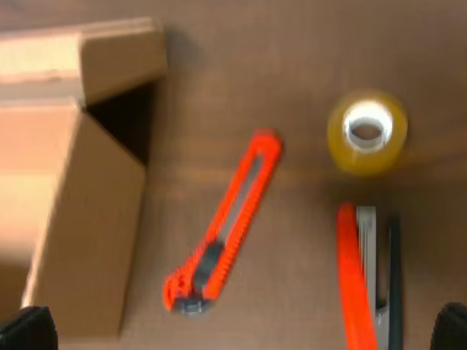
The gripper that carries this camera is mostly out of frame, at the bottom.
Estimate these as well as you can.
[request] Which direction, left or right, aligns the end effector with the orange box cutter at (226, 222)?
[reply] Left.
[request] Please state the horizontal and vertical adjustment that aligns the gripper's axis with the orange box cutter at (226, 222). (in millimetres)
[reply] Left 12 mm; down 73 mm.
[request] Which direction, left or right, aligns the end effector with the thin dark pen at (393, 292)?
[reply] Right.
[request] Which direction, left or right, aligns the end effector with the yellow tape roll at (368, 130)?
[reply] Right.
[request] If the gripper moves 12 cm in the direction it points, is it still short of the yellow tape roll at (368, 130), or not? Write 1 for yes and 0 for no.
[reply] 1
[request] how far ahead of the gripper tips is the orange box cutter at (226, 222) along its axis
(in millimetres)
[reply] 186 mm.
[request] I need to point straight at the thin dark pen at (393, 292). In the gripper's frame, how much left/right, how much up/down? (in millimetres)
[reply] Right 97 mm; down 95 mm.
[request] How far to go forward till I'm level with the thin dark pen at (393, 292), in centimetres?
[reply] 13.4 cm.
